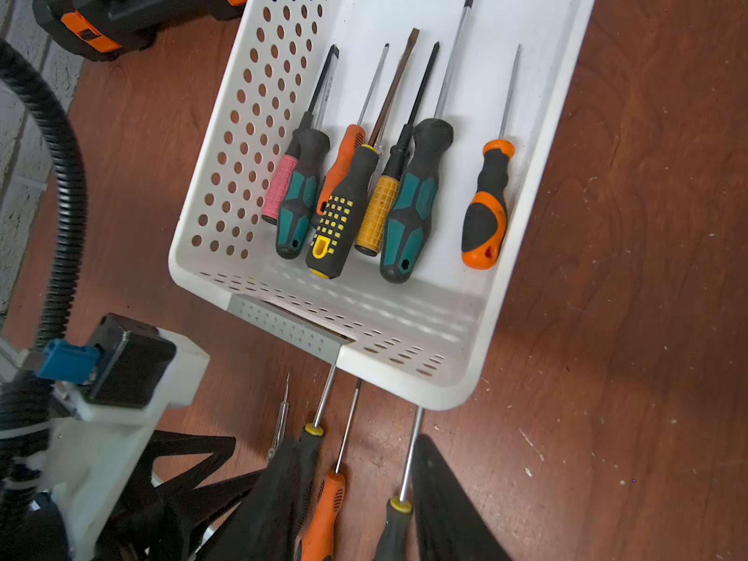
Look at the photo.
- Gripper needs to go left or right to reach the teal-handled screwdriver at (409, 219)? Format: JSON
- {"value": "right"}
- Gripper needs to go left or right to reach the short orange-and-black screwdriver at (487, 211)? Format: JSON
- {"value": "right"}
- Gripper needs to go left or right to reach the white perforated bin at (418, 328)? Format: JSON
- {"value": "right"}
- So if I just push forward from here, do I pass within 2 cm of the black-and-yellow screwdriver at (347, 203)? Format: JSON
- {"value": false}
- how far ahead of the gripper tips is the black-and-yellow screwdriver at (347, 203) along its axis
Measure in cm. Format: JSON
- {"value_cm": 15.5}
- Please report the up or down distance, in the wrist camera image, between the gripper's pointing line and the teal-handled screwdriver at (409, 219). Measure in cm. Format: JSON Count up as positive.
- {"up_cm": 2.4}
